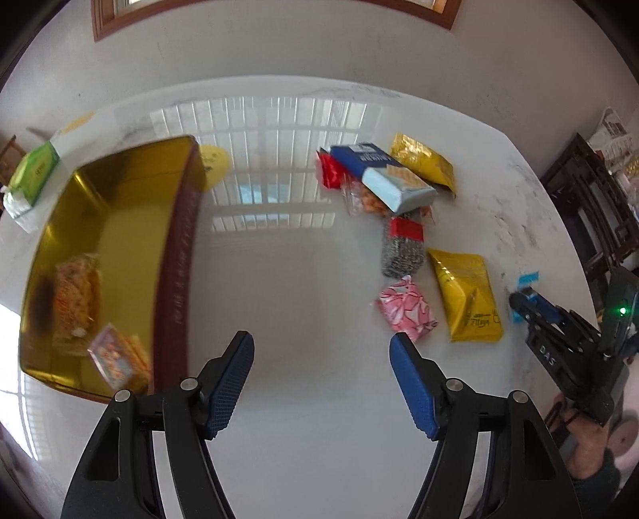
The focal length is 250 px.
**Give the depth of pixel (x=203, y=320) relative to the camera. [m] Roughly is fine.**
Looks like 0.17 metres.

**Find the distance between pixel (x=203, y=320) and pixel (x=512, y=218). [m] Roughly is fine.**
Just about 0.41 metres.

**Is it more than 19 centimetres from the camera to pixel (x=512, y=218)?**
Yep

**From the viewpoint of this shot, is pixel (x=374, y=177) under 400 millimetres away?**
Yep

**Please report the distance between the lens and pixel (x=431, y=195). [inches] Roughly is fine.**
Pixel (x=431, y=195) sits about 7 inches away.

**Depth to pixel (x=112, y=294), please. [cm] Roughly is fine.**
Estimated at 16 centimetres.

